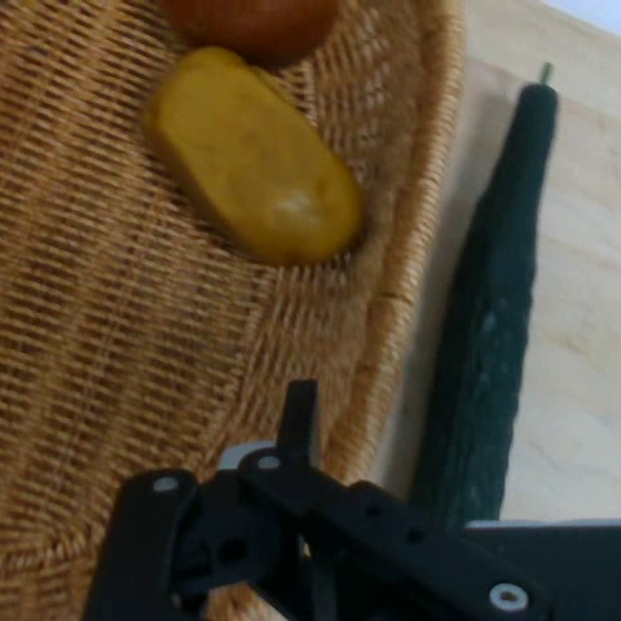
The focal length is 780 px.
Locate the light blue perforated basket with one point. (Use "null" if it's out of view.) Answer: null
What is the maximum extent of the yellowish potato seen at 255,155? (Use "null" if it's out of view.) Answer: I'd guess 9.3 cm.
